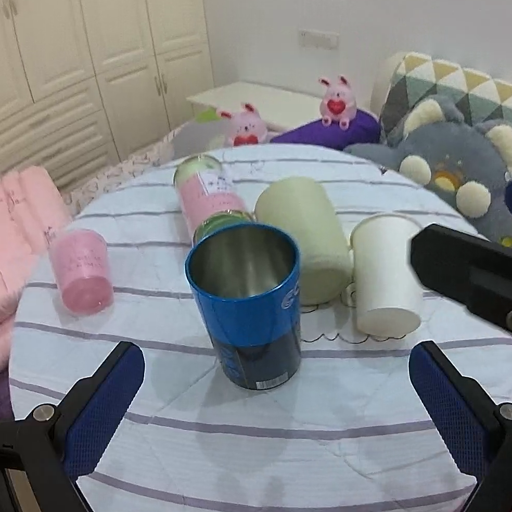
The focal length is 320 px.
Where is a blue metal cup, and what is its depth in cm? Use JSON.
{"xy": [247, 308], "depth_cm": 16.4}
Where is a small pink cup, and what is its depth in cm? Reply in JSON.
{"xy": [80, 269], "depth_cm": 26.5}
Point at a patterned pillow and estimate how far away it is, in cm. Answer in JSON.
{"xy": [489, 102], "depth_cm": 71.1}
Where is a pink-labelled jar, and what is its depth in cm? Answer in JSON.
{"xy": [209, 196], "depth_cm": 31.1}
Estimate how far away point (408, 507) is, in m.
0.148
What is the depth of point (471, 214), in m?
0.701
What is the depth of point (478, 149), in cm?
67.9
